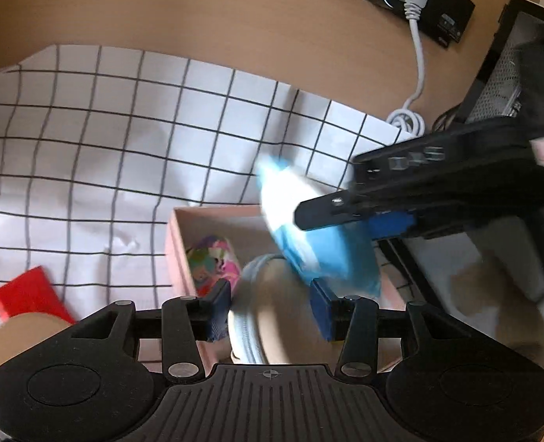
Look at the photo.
Q1. Length of the straight line joining point (283,22) and the pink box at (180,252), in m? Digits only.
A1. 0.245

Q2. How far away from the viewer does point (390,122) sit, in m? Digits only.
A2. 0.350

Q3. Let me check the distance from point (156,356) to point (385,3). (in m) Digits only.
A3. 0.403

